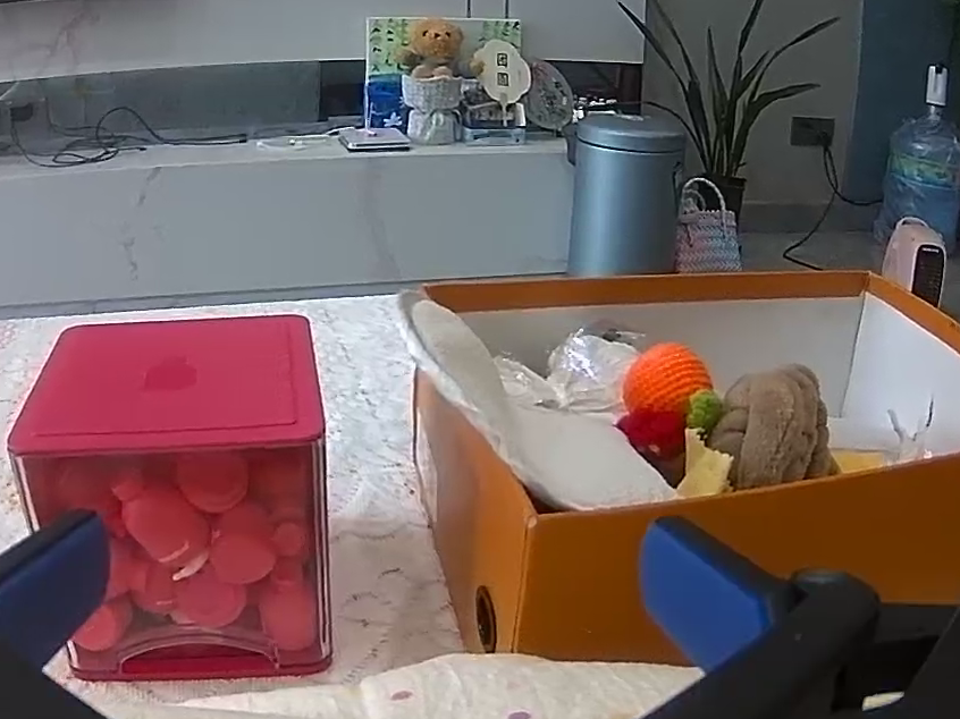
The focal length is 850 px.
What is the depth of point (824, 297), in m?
0.464
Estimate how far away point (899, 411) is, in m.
0.438
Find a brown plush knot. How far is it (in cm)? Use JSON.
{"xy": [773, 426], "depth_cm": 29.1}
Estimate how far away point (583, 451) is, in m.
0.278
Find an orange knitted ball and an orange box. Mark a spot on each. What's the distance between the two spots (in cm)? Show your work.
Orange knitted ball: pixel (665, 375), depth: about 35.1 cm
Orange box: pixel (533, 581), depth: about 24.6 cm
Offset across the image: about 9.3 cm
Depth offset = 35.1 - 24.6 = 10.5 cm
Distance = sqrt(offset across the image^2 + depth offset^2) = sqrt(9.3^2 + 10.5^2) = 14.0 cm
